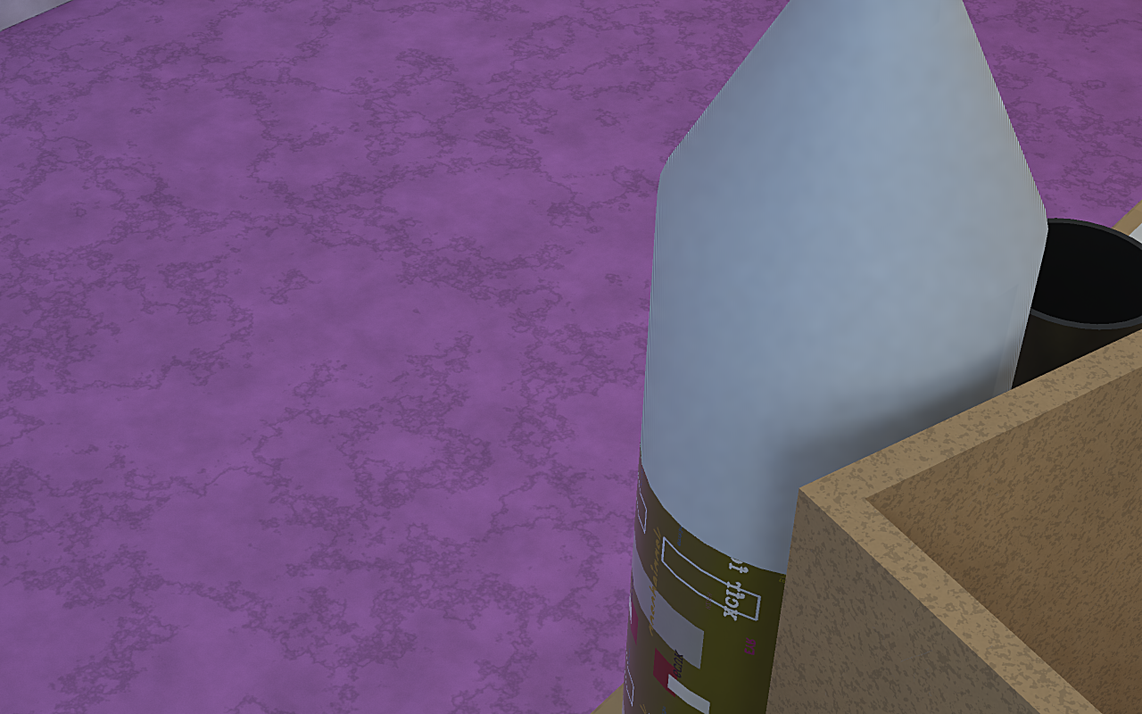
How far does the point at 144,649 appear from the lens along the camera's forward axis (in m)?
1.488

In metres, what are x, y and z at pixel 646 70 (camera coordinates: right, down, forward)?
(0.096, -0.363, 2.250)

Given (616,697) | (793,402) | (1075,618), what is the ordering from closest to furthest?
(793,402) < (1075,618) < (616,697)

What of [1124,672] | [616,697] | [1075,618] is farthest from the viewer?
[616,697]

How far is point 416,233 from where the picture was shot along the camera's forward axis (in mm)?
1963

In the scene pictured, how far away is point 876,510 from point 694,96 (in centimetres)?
189.7

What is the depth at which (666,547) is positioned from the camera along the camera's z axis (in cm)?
44.1

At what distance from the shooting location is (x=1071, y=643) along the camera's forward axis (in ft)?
1.440

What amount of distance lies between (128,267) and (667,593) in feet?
5.061

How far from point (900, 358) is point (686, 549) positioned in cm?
8.5

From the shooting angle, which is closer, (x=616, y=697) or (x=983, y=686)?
(x=983, y=686)

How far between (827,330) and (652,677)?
0.460 feet

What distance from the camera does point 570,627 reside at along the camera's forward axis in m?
1.518

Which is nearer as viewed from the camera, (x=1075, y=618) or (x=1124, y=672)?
(x=1075, y=618)

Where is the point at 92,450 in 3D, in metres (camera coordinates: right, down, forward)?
(-0.452, 0.088, 1.676)

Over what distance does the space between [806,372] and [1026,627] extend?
0.092m

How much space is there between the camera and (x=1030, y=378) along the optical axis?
0.636m

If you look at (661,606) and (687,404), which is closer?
(687,404)

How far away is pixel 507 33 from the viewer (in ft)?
7.598

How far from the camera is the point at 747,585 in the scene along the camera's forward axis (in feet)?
1.395

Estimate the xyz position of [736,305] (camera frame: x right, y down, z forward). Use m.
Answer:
(0.035, -0.011, 0.379)

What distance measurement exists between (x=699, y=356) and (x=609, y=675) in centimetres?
111.5

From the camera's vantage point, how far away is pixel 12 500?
5.319 ft
